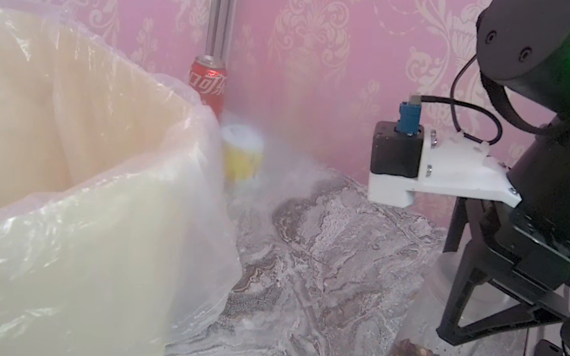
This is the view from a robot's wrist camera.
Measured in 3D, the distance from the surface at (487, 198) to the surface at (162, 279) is 20 cm.
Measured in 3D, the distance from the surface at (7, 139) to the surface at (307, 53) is 62 cm.
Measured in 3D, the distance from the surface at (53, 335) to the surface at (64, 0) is 62 cm.
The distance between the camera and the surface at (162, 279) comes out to 17 cm.
